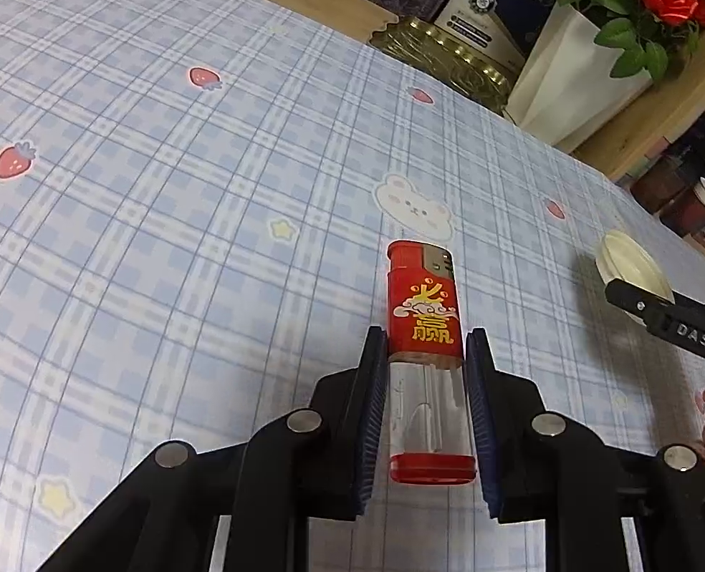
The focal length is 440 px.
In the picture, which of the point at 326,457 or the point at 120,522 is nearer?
the point at 120,522

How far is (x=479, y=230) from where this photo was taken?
1.100 feet

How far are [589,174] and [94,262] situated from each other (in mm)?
551

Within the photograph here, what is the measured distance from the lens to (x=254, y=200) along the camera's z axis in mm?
257

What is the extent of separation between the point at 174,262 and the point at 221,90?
0.501ft

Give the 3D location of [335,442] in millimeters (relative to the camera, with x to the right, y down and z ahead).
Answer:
(-4, 30, 80)

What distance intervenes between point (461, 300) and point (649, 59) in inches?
13.24

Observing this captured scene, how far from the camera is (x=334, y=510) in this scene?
0.070 meters

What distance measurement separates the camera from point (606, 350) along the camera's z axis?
0.325 m

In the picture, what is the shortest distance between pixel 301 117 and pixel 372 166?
67mm

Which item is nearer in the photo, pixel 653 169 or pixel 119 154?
pixel 119 154

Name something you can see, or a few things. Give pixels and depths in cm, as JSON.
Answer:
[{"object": "table", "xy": [141, 180], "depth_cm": 22.8}]

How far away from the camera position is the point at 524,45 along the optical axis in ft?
2.085

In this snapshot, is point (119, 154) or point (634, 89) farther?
point (634, 89)

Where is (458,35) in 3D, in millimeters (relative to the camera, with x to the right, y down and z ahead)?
(170, -424, 646)

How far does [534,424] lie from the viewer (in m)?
0.075

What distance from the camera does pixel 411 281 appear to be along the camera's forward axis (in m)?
0.133

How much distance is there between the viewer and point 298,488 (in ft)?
0.226
